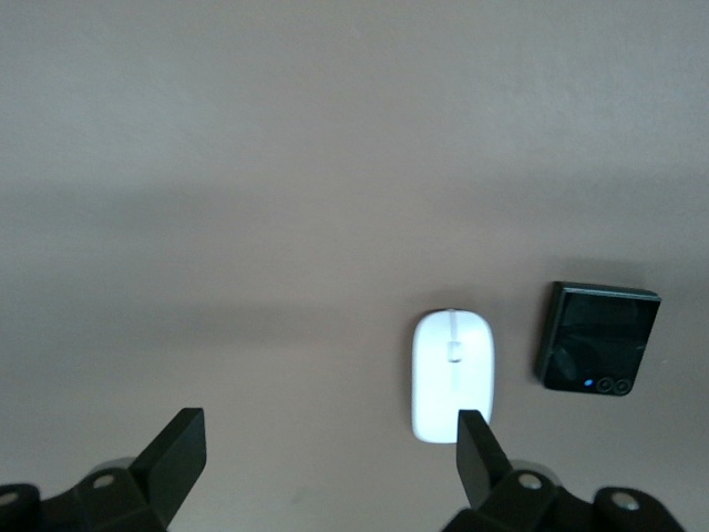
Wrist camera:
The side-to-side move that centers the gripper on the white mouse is 3.1 inches to the right.
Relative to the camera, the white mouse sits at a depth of 12.0 inches.
